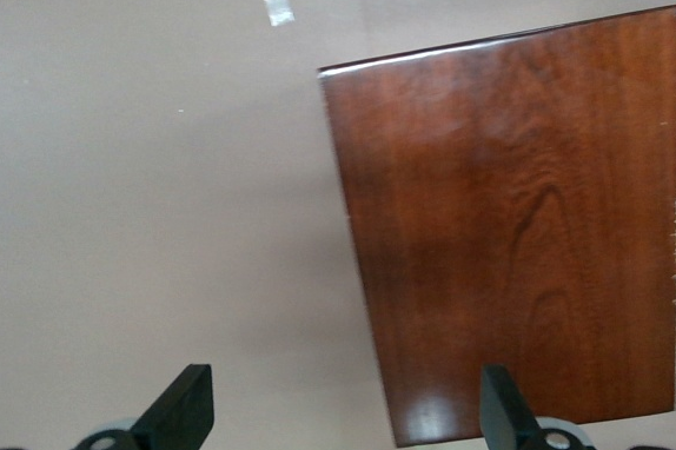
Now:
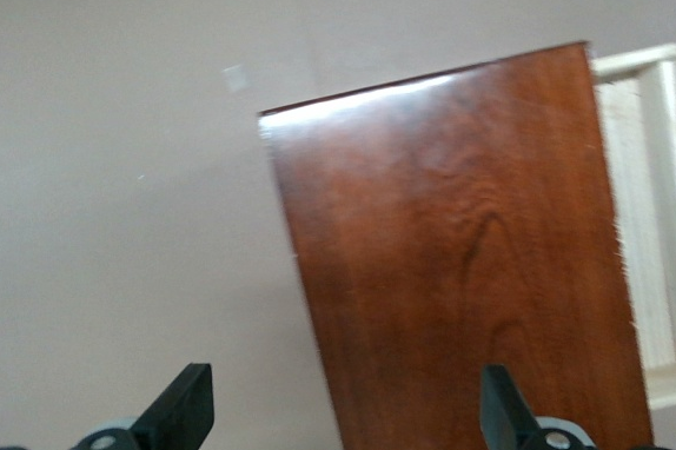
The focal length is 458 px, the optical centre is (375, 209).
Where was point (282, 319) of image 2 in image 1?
[318, 258]
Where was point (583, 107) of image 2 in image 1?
[663, 81]
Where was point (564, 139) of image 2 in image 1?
[637, 114]
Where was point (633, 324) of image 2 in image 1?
[675, 302]
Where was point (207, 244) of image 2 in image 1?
[247, 182]
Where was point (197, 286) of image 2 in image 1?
[237, 223]
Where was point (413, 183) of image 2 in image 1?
[473, 151]
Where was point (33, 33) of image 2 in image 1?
out of view
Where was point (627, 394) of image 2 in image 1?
[657, 363]
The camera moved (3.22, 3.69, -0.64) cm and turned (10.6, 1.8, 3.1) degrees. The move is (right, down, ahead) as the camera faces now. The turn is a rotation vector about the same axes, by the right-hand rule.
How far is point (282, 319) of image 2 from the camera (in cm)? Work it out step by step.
Match in image 1: (318, 258)
Lens distortion: small
Corrected for the turn = (318, 258) rotated by (-10.6, -1.8, -3.1) degrees = (306, 350)
Parallax in y = 350 − 319 = 31 px
Pixels from centre = 350 − 209 = 141 px
Depth = (focal length × move down − pixels from centre × move ahead) ÷ parallax = (458 × 3.69 − 141 × (-0.64)) ÷ 31 = (1690.02 − (-90.24)) ÷ 31 = 1780.26 ÷ 31 = 57.4 cm
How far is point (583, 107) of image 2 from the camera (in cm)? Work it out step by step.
Match in image 1: (663, 81)
Lens distortion: small
Corrected for the turn = (663, 81) rotated by (-10.6, -1.8, -3.1) degrees = (629, 156)
Parallax in y = 156 − 107 = 49 px
Pixels from centre = 156 − 209 = -53 px
Depth = (focal length × move down − pixels from centre × move ahead) ÷ parallax = (458 × 3.69 − (-53) × (-0.64)) ÷ 49 = (1690.02 − 33.92) ÷ 49 = 1656.1 ÷ 49 = 33.8 cm
